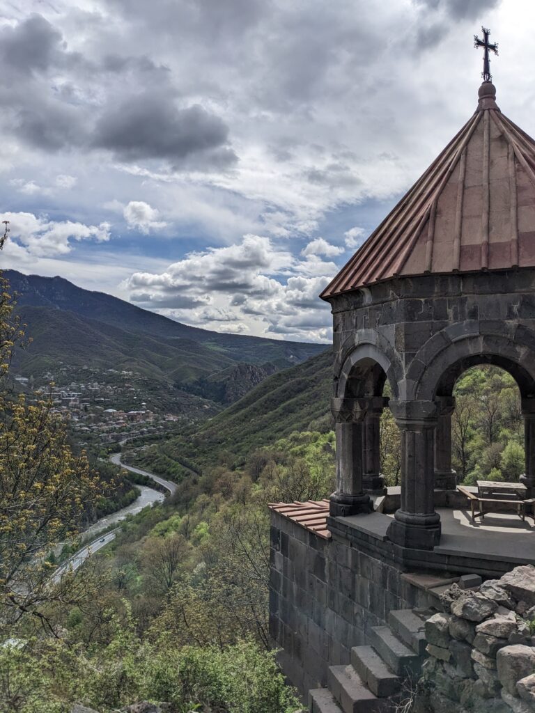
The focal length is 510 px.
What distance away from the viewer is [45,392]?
995cm

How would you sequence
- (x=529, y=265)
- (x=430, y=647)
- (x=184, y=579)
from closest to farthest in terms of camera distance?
(x=430, y=647)
(x=529, y=265)
(x=184, y=579)

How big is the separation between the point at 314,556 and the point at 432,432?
276cm

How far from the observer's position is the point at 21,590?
9727 mm

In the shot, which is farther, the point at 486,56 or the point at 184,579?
the point at 184,579

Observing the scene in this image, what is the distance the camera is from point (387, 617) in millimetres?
5332

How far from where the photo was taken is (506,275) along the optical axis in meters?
5.40

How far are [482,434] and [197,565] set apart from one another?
14051 millimetres

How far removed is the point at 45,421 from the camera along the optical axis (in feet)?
29.7

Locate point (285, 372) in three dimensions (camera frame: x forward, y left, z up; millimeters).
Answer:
(72312, -2503, -2209)

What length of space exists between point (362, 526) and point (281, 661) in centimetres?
340

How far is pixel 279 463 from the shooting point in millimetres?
31094

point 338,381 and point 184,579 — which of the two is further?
point 184,579

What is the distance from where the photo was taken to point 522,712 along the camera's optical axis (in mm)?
3057

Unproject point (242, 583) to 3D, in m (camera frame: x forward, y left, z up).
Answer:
(16.52, 0.80, -7.30)

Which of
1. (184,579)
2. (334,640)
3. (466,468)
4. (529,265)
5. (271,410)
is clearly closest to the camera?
(529,265)

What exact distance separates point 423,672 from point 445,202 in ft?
16.2

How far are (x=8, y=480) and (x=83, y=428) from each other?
2825 inches

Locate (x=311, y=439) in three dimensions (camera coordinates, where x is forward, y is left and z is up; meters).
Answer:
(33.12, -2.81, -5.33)

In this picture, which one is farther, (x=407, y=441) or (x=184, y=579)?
(x=184, y=579)

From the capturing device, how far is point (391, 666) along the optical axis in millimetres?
4484

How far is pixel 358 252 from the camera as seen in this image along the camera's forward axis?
7211 millimetres

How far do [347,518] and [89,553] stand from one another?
18.2ft
